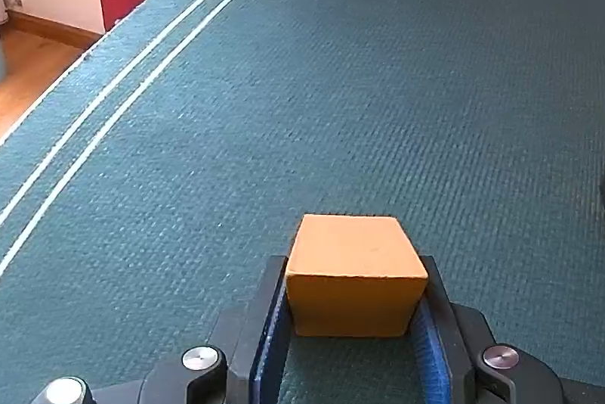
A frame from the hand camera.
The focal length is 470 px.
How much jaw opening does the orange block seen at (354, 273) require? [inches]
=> Roughly 1.2 in
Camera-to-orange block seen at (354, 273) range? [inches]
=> Roughly 3.9 in
